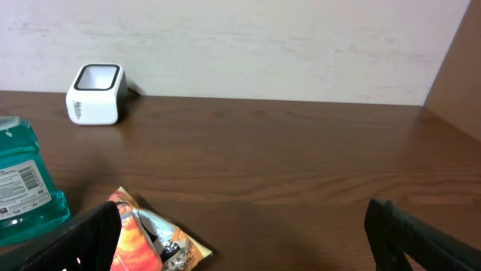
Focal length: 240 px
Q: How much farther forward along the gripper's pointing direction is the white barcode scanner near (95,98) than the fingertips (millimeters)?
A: 355 millimeters
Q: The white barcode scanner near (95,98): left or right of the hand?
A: left
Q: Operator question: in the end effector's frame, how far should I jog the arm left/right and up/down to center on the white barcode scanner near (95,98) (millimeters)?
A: left: 263 millimeters, down: 54 millimeters
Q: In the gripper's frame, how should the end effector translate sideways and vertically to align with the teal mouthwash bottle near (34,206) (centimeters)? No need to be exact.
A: left: 21 centimeters, down: 10 centimeters
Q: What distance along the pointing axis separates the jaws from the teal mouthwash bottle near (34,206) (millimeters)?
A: 118 millimeters
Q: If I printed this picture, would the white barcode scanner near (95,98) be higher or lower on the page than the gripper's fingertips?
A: higher
